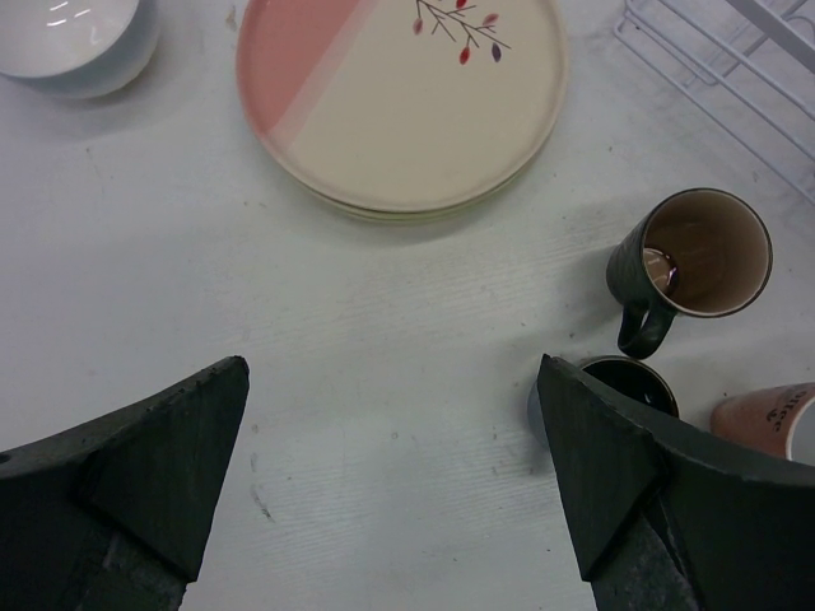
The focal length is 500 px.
Prompt: From the camera's perspective, if the gripper moves sideways to knock the brown cup at pixel (771,420) aside, is the gripper side closest to the brown cup at pixel (771,420) its right or left?
Response: right

Prompt: Between saying the brown cup at pixel (771,420) is on the photo's right and saying it is on the photo's left, which is accurate, the first or the second?
Response: the first

